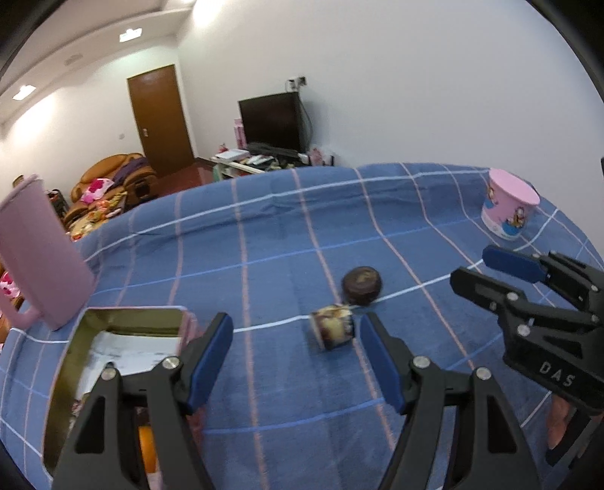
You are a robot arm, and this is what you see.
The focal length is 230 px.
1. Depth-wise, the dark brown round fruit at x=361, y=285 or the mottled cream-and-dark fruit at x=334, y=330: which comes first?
The mottled cream-and-dark fruit
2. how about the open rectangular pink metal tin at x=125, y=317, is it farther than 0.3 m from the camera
No
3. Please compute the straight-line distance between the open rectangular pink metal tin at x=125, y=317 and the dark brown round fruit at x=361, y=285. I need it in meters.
Around 0.232 m
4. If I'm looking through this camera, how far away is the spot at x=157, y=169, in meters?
Around 3.389 m
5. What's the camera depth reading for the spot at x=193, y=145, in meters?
Around 3.647 m
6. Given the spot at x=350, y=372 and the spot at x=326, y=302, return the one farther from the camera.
The spot at x=326, y=302
